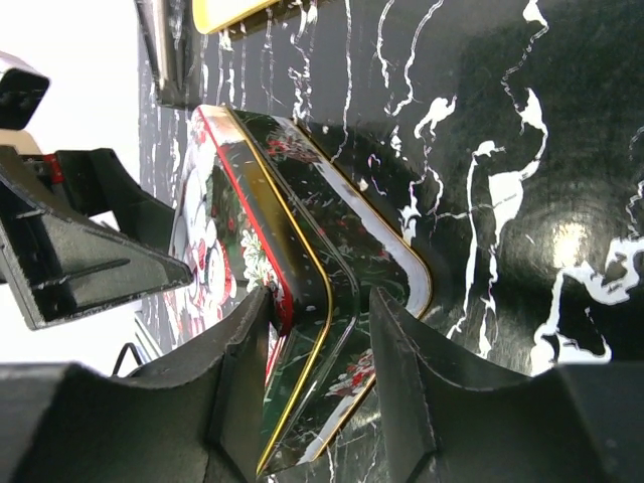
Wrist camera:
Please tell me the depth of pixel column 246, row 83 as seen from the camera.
about 32.0 cm
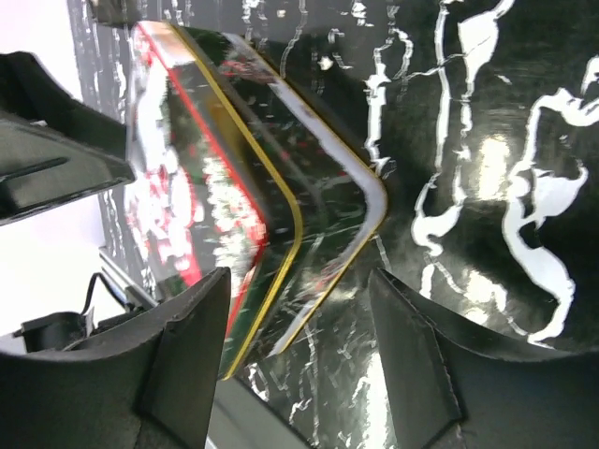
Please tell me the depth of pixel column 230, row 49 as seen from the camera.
about 21.0 cm
